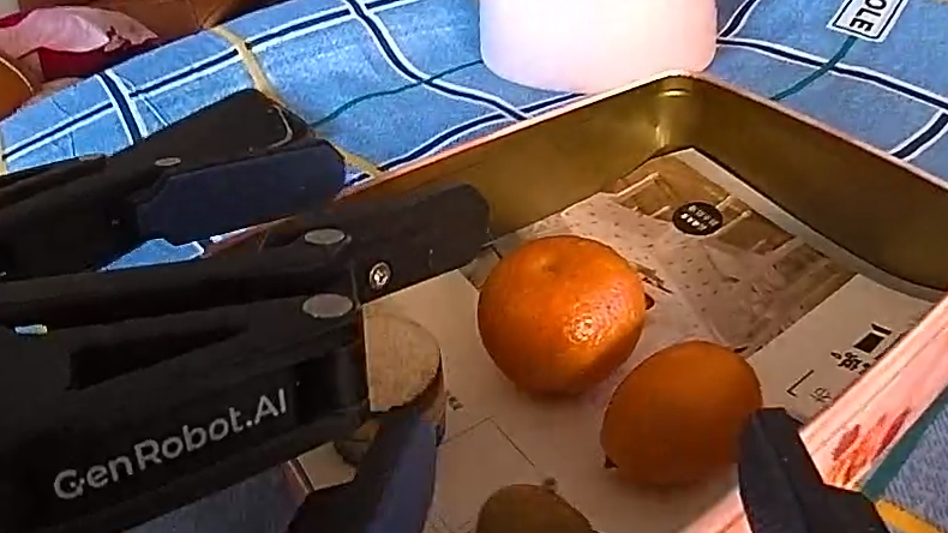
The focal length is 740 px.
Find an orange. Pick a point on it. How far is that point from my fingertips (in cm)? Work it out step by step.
Where the fingertips would meet: pixel (588, 436), depth ≈ 12.9 cm
Orange: pixel (563, 309), depth ≈ 19.3 cm
Forward = object depth - fingertip depth = 19.3 - 12.9 = 6.4 cm
Right of the fingertips ≈ -0.6 cm
Down from the fingertips ≈ -1.7 cm
Distance = √(forward² + right² + down²) = √(6.4² + (-0.6)² + (-1.7)²) = 6.6 cm
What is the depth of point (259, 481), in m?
0.184
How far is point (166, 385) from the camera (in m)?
0.077
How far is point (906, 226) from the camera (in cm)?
23.2
